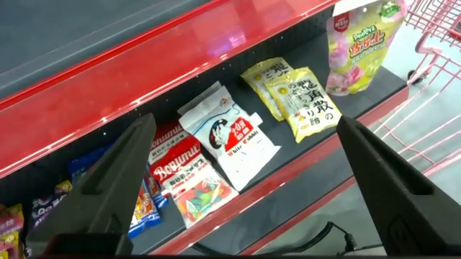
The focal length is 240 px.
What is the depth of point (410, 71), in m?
1.109
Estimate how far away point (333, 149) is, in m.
0.571
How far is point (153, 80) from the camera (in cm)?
16.4
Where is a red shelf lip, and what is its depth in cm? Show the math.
Position in the image: (70, 103)
Opposite edges: (141, 35), (169, 88)
Size in the image = √((169 − 141)² + (88 − 35)²) = 60 px
Real size ≈ 3.9 cm
Depth = focal length × real size / size in the image = 240 × 3.9 / 60 = 15.6 cm
